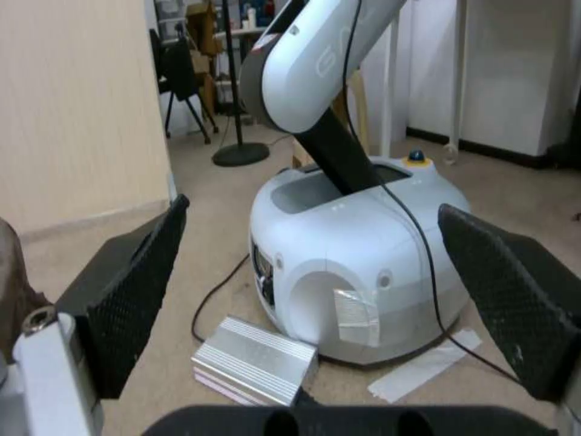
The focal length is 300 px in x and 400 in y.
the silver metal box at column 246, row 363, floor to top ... 56 millimetres
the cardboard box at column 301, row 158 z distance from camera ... 1521 millimetres
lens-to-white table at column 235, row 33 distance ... 2804 millimetres
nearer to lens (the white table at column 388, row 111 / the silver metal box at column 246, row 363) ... the silver metal box
